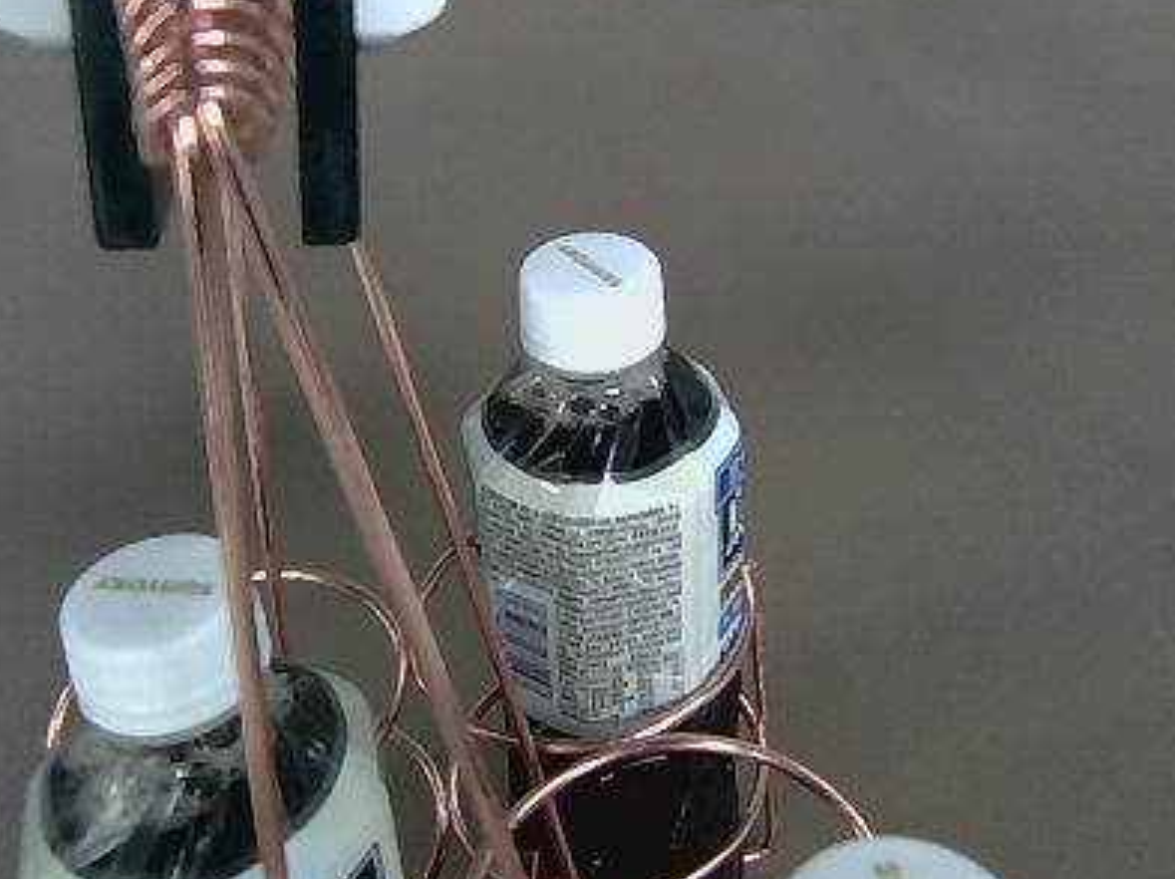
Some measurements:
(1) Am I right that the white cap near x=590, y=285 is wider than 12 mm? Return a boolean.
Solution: True
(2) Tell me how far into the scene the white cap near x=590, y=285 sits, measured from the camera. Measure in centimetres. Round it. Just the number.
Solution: 28
